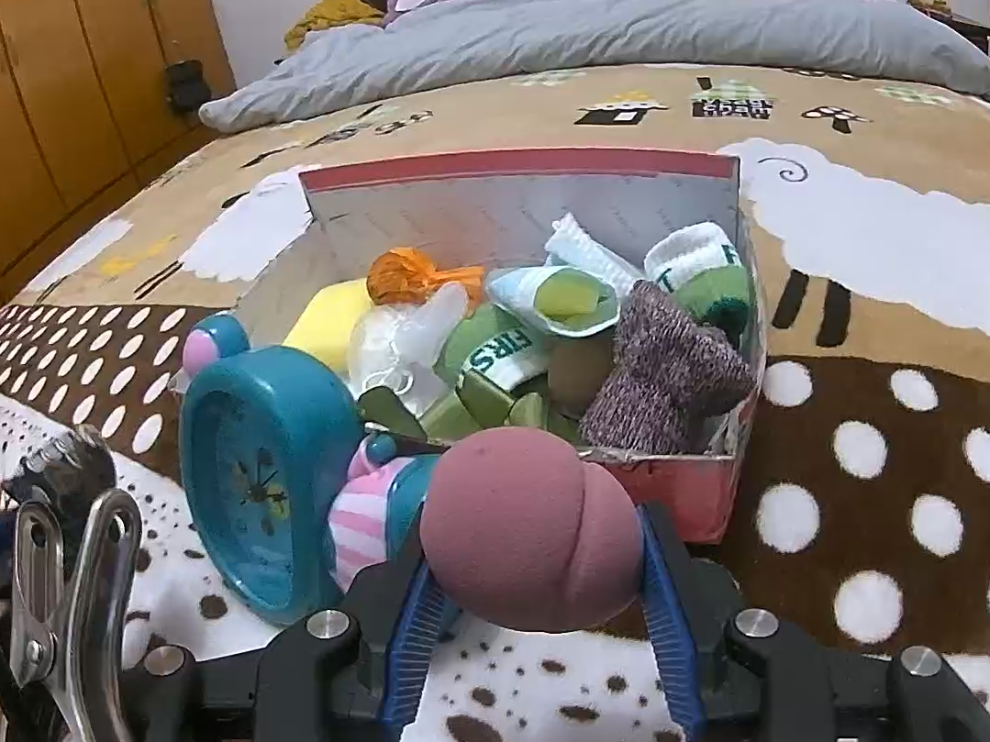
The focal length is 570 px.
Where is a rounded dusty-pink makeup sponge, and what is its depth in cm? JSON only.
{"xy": [528, 527], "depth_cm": 9.0}
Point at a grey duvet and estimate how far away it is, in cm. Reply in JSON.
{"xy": [619, 32], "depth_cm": 84.1}
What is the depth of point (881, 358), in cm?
25.4
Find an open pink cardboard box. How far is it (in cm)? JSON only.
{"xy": [693, 491], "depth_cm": 18.4}
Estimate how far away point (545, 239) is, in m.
0.33
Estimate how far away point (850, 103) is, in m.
0.62
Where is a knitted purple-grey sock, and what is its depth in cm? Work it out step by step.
Position in the image: (665, 381)
Edges: (649, 454), (697, 322)
Apparent span = √((697 − 649)² + (454 − 322)²) = 140 px
Real span ≈ 4.7 cm
Distance = focal length × real span ÷ apparent span = 570 × 4.7 ÷ 140 = 19.1 cm
